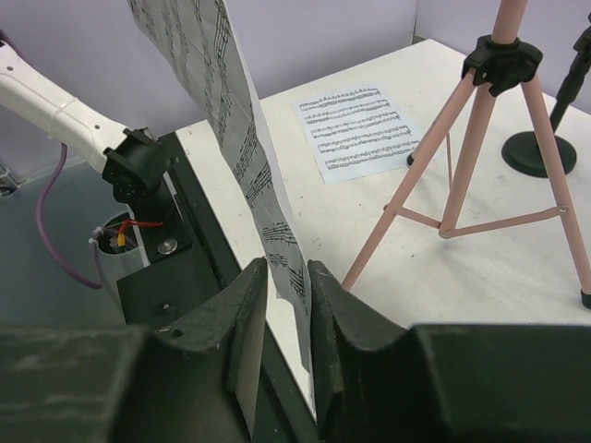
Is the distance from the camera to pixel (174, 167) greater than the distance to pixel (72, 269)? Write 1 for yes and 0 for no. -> 1
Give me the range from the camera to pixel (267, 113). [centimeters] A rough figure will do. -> about 80 centimetres
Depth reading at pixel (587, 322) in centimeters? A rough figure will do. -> about 42 centimetres
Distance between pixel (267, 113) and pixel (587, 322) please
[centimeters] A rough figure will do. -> about 66 centimetres
